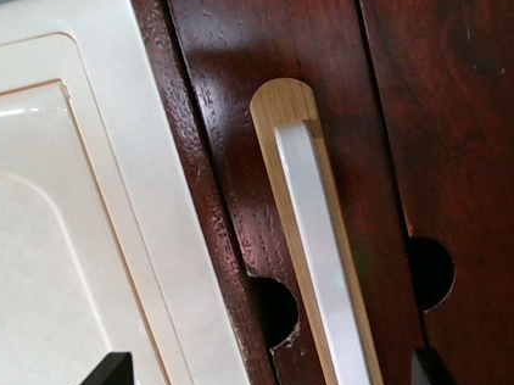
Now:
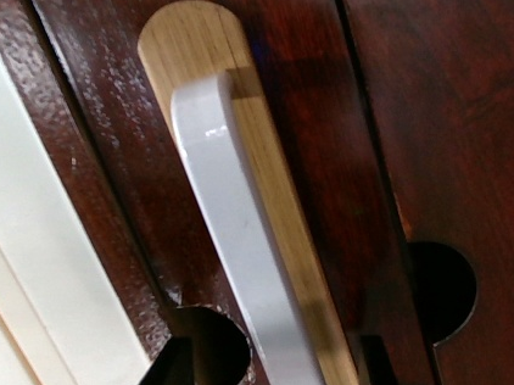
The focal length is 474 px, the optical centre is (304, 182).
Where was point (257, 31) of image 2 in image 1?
[323, 97]
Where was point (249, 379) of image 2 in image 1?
[295, 333]
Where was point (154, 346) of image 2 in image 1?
[232, 302]
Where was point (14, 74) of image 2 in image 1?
[170, 116]
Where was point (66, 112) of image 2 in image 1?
[198, 142]
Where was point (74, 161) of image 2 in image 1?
[199, 173]
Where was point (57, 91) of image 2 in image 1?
[195, 128]
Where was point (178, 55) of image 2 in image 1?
[274, 110]
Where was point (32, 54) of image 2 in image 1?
[184, 104]
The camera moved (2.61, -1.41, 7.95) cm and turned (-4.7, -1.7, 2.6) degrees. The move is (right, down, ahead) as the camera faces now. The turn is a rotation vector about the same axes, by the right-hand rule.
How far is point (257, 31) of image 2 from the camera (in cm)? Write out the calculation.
Same point in image 1: (323, 97)
Lens distortion: small
Without the rotation = (323, 97) rotated by (4.7, 1.7, -2.6) degrees = (333, 55)
Shift in x = 333 - 257 = 76 px
Pixels from centre = 333 - 304 = 29 px
Depth = (focal length * move right - pixels from centre * move ahead) / shift = (474 * 2.61 - 29 * 7.95) / 76 = (1237.14 - 230.55) / 76 = 1006.59 / 76 = 13.2 cm
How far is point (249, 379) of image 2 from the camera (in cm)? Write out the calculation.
Same point in image 1: (295, 333)
Lens distortion: small
Without the rotation = (295, 333) rotated by (4.7, 1.7, -2.6) degrees = (315, 291)
Shift in y = 291 - 379 = -88 px
Pixels from centre = 291 - 182 = 109 px
Depth = (focal length * move down - pixels from centre * move ahead) / shift = (474 * (-1.41) - 109 * 7.95) / (-88) = (-668.34 - 866.55) / (-88) = -1534.89 / (-88) = 17.4 cm
